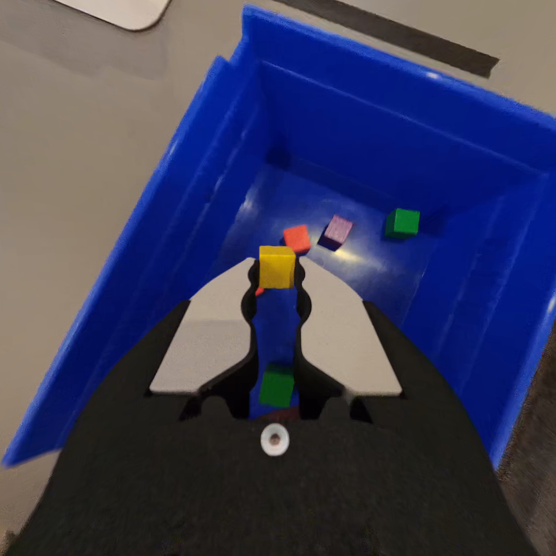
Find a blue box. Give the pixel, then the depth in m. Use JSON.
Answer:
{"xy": [210, 168], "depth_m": 0.164}

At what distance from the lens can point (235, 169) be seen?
19.3 centimetres

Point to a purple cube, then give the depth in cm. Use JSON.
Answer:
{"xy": [337, 231], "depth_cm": 20.0}

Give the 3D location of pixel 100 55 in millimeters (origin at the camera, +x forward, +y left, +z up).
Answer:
(251, 191, 239)

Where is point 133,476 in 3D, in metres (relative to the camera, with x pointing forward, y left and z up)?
(0.044, 0.027, -0.037)

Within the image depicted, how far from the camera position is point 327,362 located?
70mm

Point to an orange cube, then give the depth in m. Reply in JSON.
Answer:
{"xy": [297, 238], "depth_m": 0.202}

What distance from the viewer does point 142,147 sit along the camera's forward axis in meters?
0.240

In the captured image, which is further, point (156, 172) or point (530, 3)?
point (530, 3)

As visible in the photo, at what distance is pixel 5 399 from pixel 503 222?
0.444 meters

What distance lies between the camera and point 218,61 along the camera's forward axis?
13.3cm

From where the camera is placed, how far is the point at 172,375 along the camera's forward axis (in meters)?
0.066

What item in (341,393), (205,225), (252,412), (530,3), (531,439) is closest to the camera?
(341,393)

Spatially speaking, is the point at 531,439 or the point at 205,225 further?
the point at 531,439

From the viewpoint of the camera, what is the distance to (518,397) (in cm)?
11.0

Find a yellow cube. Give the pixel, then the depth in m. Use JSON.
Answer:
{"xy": [276, 271], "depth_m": 0.131}

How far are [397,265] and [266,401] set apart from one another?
166 mm

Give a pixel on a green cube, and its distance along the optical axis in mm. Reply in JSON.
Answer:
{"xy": [402, 223], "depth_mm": 199}

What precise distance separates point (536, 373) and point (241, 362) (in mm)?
1297

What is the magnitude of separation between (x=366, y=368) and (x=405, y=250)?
0.603ft

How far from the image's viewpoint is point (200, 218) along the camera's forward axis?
0.583 feet

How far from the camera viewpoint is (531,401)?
33.80 inches
